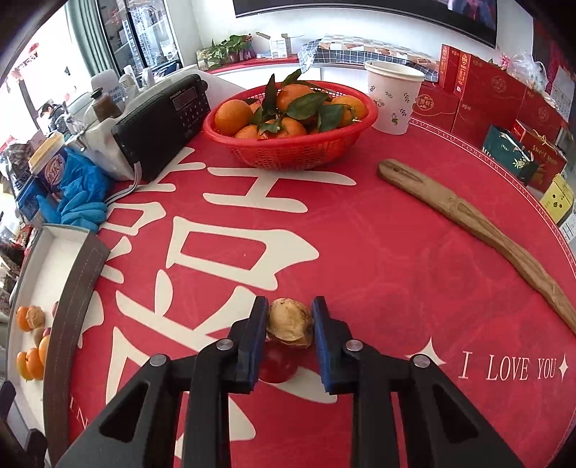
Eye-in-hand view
<question>Which one is less deep in the scene, point [442, 323] or point [237, 250]?</question>
<answer>Point [442, 323].</answer>
<question>Which one is less deep in the scene, point [426, 314] or point [202, 201]?</question>
<answer>Point [426, 314].</answer>
<question>Which one is less deep in the scene, point [347, 359] or point [314, 274]?</question>
<answer>Point [347, 359].</answer>
<question>Tell me how far it is between point [237, 250] and point [426, 314]. A rough figure will do.</question>
<answer>Just about 136 mm.</answer>
<question>What is the depth value of point [468, 273]? A rough figure will do.</question>
<answer>Somewhere near 126 mm.</answer>
<question>Point [442, 323] to point [202, 201], how far? A rough figure will do.</question>
<answer>Around 216 mm.</answer>
<question>How far is point [468, 273] from point [314, 274]? A rough figure will do.</question>
<answer>Approximately 118 mm.</answer>
